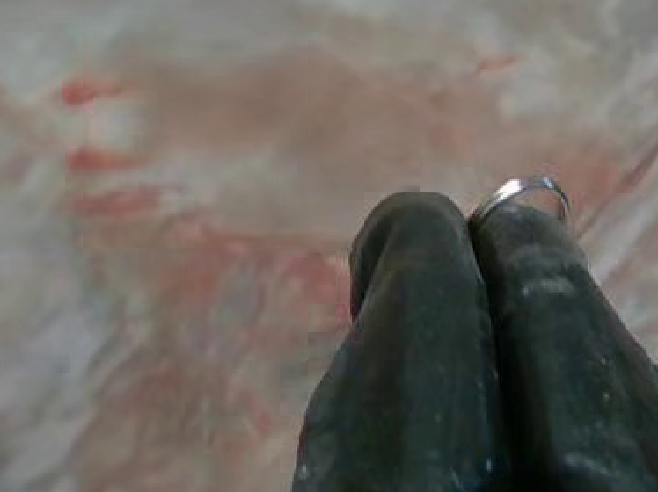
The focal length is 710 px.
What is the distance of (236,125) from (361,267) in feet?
0.533

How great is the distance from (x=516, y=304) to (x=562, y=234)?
0.077 ft

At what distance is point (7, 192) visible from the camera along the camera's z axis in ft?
0.765

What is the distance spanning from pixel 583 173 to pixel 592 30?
0.077m

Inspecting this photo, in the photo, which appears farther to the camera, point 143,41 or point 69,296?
point 69,296

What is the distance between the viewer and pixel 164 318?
29.1 cm

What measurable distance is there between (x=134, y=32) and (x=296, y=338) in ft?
0.532

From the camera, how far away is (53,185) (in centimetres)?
23.6

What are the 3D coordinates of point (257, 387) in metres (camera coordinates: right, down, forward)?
(-0.033, 0.066, 0.342)

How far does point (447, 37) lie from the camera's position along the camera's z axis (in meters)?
0.247

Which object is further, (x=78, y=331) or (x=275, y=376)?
(x=275, y=376)

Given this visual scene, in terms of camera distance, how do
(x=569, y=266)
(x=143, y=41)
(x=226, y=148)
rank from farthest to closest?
(x=226, y=148)
(x=143, y=41)
(x=569, y=266)

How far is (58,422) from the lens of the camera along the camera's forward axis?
0.312 metres

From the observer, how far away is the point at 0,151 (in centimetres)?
22.3

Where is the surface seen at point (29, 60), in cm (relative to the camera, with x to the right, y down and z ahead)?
(-8.4, -5.3, 20.7)

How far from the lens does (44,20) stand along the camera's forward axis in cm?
20.1

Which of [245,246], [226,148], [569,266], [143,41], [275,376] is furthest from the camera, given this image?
[275,376]

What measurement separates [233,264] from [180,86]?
82 millimetres

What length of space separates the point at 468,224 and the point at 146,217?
0.577ft

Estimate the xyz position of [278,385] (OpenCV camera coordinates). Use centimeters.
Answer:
(-2.4, 6.6, 34.7)

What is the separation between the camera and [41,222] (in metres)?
0.244

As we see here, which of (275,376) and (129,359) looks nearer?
(129,359)

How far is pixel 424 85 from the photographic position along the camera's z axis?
25.7cm
